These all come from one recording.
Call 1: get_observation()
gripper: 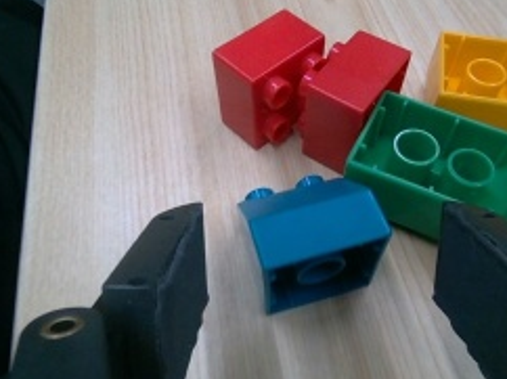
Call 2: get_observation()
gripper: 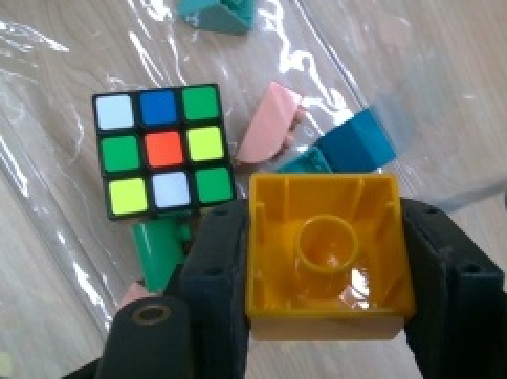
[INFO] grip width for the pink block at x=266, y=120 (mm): 25
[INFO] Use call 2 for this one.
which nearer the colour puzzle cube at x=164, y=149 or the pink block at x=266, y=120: colour puzzle cube
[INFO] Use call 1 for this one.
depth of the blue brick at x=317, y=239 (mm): 107
